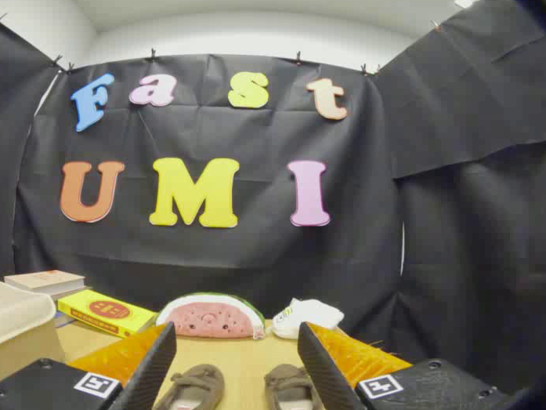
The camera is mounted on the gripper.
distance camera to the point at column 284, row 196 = 1018 mm
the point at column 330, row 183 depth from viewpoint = 1045 mm
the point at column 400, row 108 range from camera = 1010 mm
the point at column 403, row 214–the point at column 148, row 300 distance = 1165 mm
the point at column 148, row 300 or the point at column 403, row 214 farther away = the point at column 403, row 214
